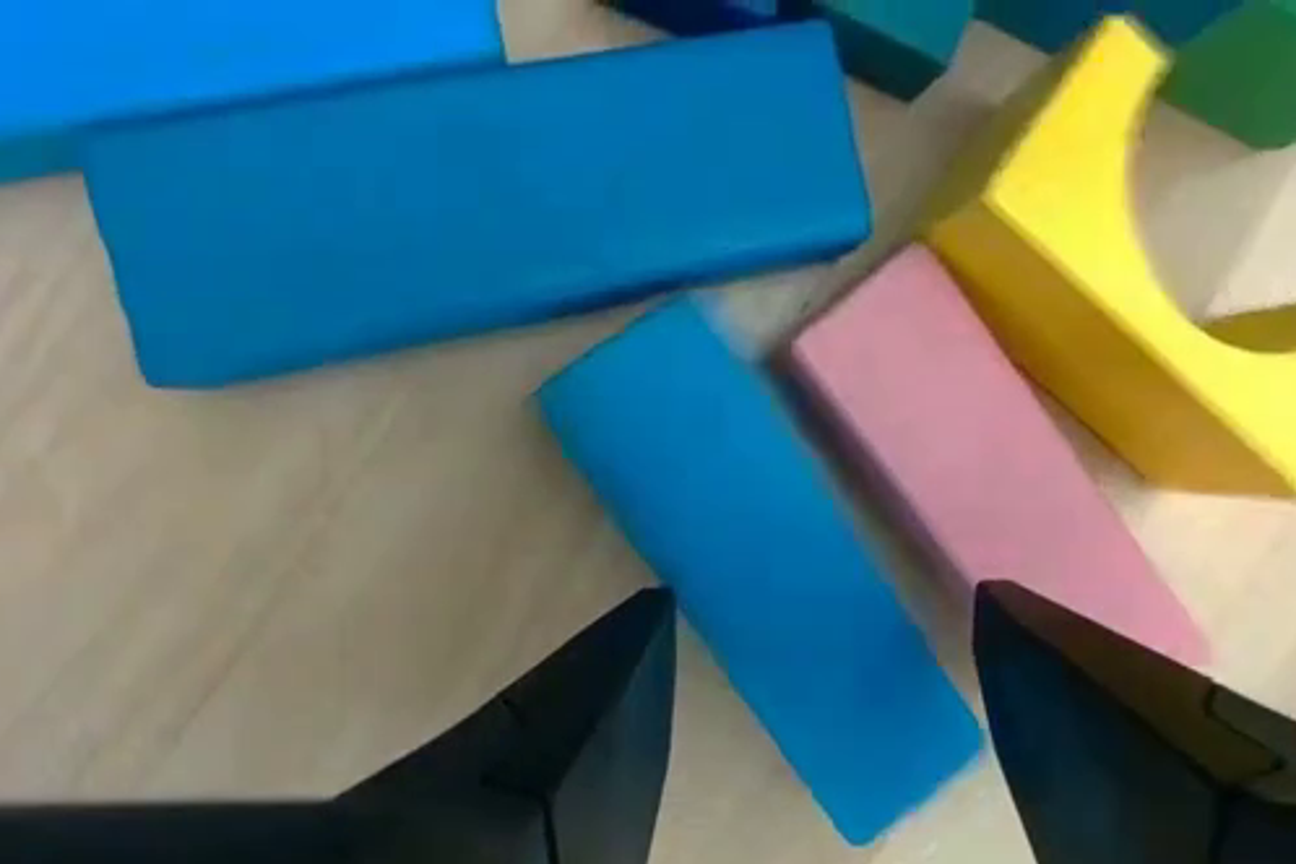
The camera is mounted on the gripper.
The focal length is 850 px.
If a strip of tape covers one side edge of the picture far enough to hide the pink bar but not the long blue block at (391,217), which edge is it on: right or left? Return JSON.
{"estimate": "right"}
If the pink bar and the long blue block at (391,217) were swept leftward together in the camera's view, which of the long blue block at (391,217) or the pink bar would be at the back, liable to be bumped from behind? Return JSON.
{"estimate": "the pink bar"}
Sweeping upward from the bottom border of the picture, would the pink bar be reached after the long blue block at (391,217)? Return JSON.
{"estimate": "no"}
